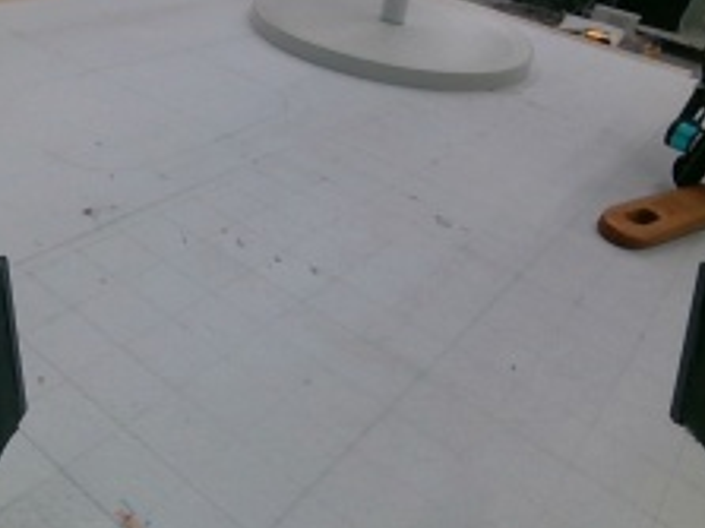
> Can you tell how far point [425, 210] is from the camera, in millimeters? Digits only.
311
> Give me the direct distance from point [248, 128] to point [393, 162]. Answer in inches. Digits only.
3.0
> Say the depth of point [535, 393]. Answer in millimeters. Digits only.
225
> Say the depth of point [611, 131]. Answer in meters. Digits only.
0.450
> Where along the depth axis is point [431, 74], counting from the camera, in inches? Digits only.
17.3
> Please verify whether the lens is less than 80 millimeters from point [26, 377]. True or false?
False.
